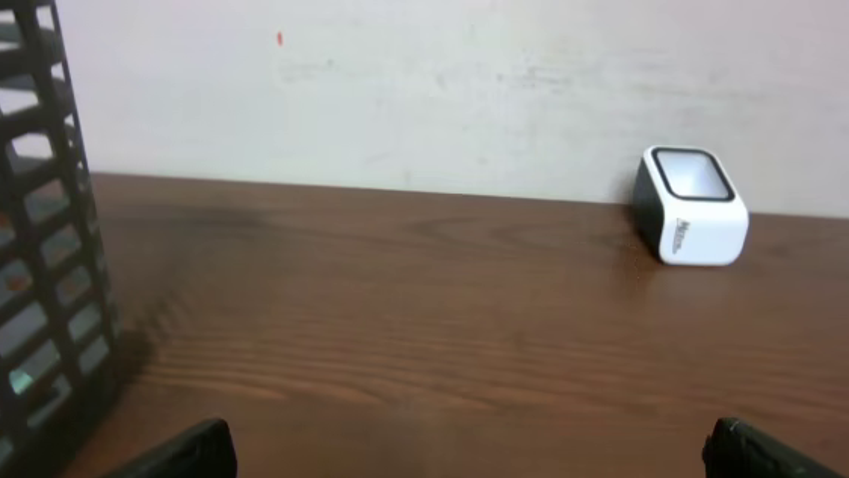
With respect to the gripper tips, the lateral displacement of the dark basket at (x=47, y=312) is 8 inches left.
Projected onto the approach axis, the distance from the fingertips to the dark basket at (x=47, y=312) comes to 5 inches.
